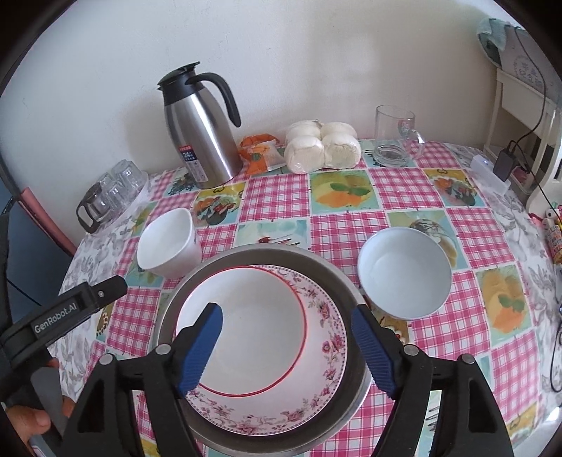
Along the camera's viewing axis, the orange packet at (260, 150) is 41.7 cm out.
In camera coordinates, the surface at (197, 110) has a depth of 32.4 cm.
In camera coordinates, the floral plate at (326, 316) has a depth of 20.5 cm.
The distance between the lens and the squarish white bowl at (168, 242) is 35.7 cm.
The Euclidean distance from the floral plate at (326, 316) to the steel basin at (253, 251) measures 11.1 cm.
